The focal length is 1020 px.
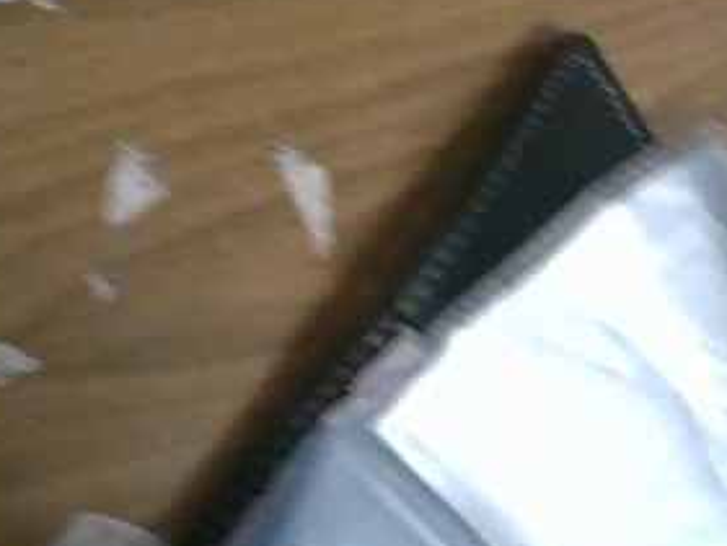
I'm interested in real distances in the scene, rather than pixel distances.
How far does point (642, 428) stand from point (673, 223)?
1.24 inches

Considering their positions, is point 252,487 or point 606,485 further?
point 606,485

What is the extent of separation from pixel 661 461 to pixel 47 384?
0.294 ft

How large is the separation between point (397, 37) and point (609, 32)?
0.045m

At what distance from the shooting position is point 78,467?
114 mm

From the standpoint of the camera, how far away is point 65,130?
11.6 cm

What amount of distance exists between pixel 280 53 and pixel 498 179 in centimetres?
3.5

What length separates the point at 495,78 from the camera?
155 millimetres

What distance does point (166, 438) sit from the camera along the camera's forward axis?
0.397ft

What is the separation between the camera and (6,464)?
0.110m

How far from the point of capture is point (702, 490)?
0.154 metres

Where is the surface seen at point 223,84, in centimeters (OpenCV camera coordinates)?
(-1.7, -2.3, 12.8)

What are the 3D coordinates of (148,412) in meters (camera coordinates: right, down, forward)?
(-0.025, 0.017, 0.120)

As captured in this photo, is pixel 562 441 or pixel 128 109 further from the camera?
pixel 562 441

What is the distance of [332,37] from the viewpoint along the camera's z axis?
138 mm

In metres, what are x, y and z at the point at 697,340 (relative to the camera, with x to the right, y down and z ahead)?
(0.048, 0.010, 0.145)

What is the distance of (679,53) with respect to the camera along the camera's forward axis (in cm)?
18.0

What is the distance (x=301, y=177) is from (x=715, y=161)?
0.054 metres

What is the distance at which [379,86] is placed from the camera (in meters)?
0.142

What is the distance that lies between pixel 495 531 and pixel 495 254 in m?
0.038
